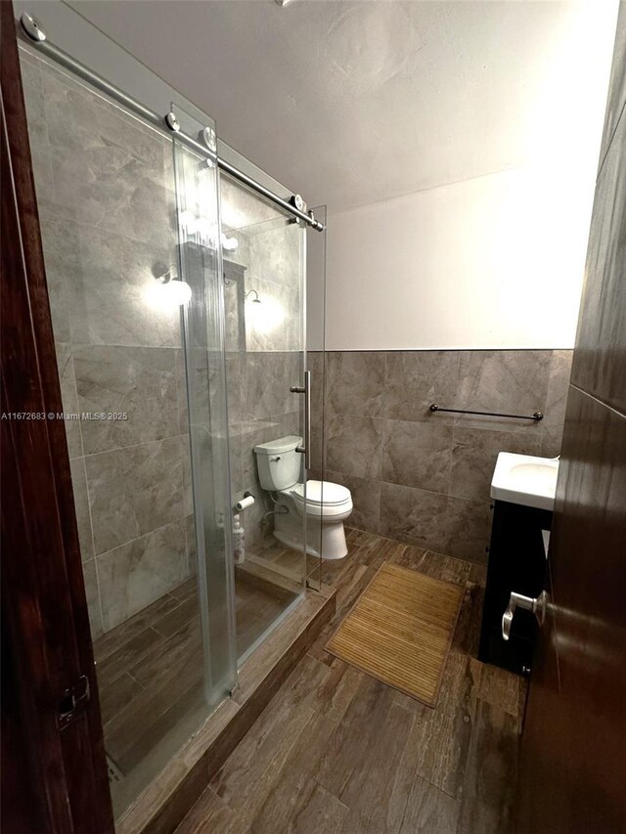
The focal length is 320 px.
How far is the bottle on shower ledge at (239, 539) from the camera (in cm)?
181.8
